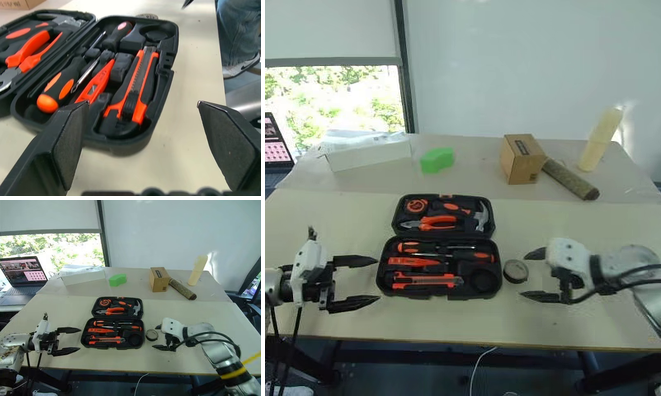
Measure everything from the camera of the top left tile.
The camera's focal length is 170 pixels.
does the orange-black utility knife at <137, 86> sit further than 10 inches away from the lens no
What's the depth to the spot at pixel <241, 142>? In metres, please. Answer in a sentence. Seen from the camera, the spot at pixel <241, 142> lies at a depth of 0.065 metres.
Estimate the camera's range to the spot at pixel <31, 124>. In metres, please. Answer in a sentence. The depth of the spot at pixel <31, 124> is 0.142 metres.
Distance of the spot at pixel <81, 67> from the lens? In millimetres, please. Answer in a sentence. In this image, the depth of the spot at pixel <81, 67> is roughly 212 millimetres.
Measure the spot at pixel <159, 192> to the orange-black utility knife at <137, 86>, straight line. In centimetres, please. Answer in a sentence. A straight line from the spot at pixel <159, 192> to the orange-black utility knife at <137, 86> would be 13.3 centimetres long.
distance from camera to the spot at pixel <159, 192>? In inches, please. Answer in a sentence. The depth of the spot at pixel <159, 192> is 2.1 inches.
